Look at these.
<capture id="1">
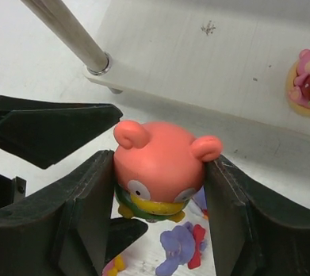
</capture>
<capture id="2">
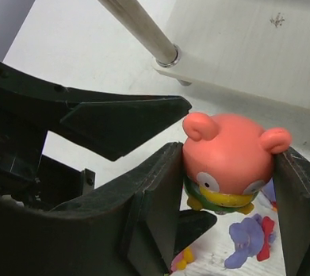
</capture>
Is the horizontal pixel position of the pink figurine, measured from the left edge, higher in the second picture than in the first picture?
yes
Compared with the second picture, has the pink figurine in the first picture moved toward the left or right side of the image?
left
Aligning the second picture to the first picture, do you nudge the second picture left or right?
left
